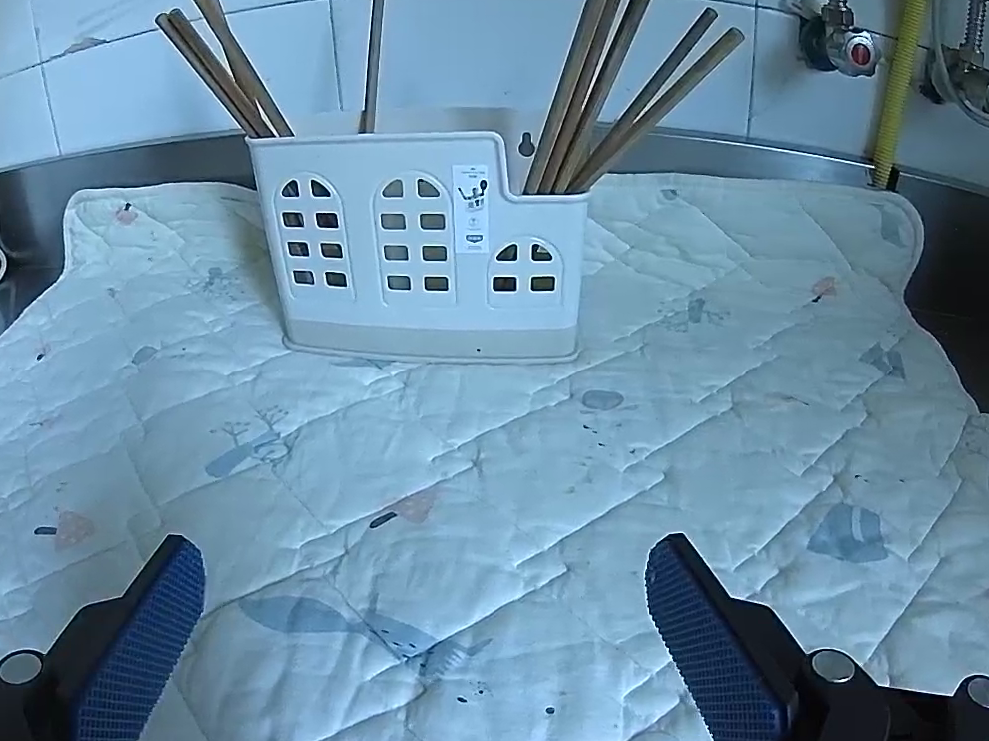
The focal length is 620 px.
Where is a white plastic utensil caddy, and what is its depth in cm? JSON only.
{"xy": [409, 245], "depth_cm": 34.1}
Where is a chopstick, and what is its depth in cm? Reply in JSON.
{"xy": [613, 146], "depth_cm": 29.0}
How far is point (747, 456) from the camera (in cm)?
28.9
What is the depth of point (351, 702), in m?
0.20
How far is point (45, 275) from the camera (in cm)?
58.6
